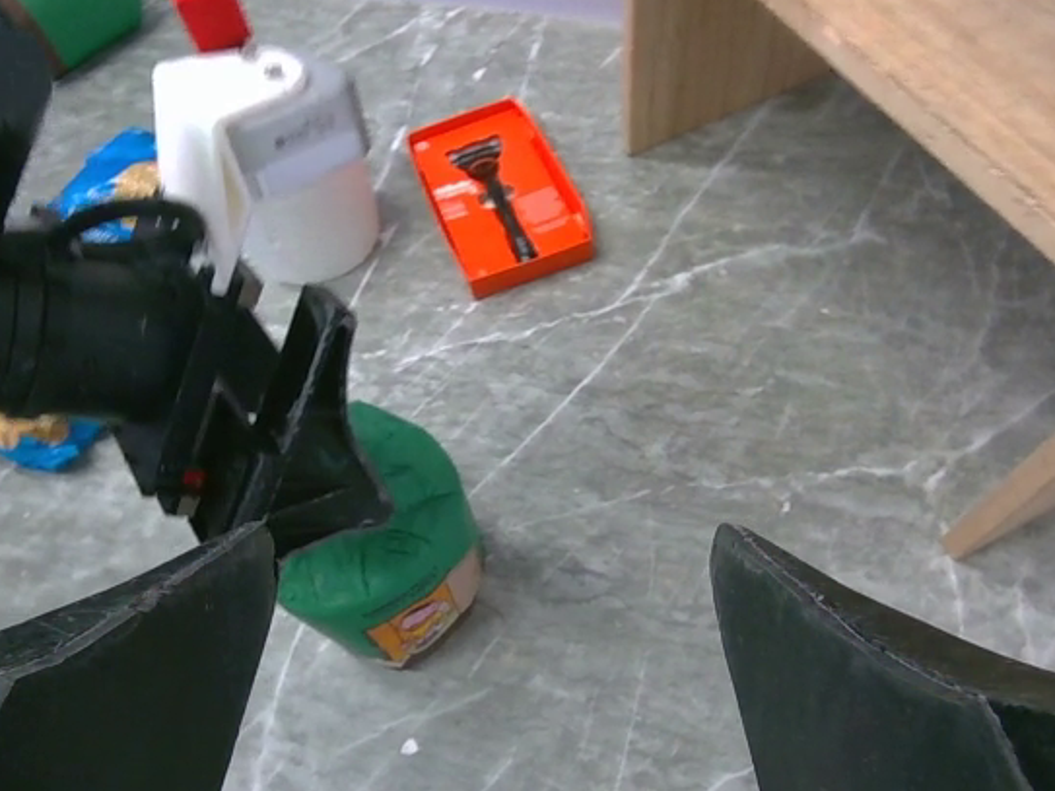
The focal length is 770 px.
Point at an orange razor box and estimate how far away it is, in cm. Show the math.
Pixel: (506, 201)
Edges: (440, 221), (563, 169)
Size in pixels = √((563 - 440)² + (221 - 169)²) = 134 px
Physical size ≈ 10.4 cm
Distance from the camera = focal length × physical size / size in pixels = 770 × 10.4 / 134 = 59.8 cm
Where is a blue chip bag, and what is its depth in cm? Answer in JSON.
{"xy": [121, 171], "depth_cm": 60.7}
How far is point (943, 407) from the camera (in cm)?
48.6
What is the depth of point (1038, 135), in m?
0.30
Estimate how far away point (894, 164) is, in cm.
58.1
